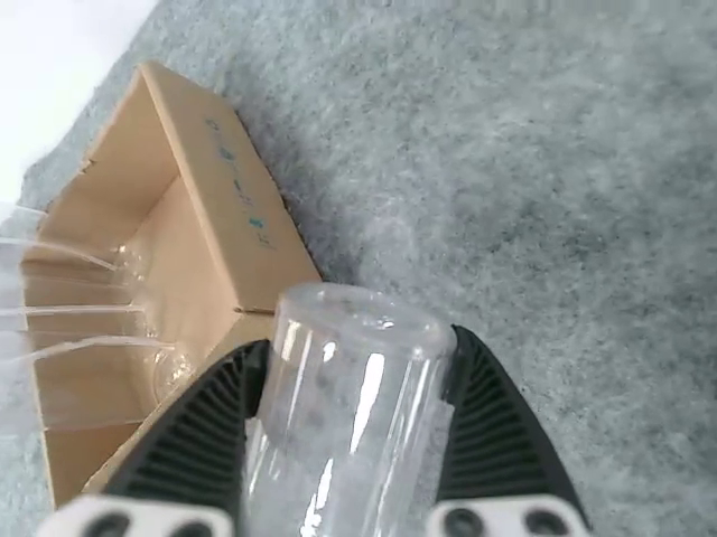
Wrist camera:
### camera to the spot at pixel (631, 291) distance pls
Looks like 15.9 cm.

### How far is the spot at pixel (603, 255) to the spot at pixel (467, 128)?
Somewhere around 7.6 cm.

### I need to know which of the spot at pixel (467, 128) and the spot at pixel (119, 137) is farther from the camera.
The spot at pixel (119, 137) is more distant.

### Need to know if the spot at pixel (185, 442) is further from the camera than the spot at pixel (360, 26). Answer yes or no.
No

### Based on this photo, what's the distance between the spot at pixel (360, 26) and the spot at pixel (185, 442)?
Approximately 22.7 cm.

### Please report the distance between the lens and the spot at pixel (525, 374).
It's 17.3 cm away.

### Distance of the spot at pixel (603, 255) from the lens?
I'd say 16.5 cm.

